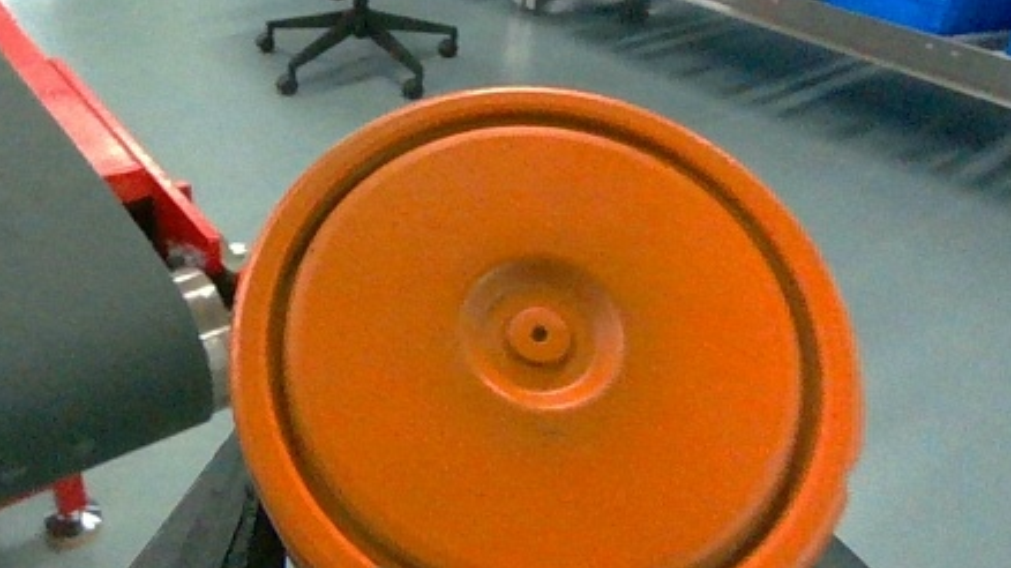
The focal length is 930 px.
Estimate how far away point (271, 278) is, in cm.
6.8
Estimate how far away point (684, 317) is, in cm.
6.5
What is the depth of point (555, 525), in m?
0.062
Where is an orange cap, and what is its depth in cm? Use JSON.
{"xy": [545, 391], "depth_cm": 6.6}
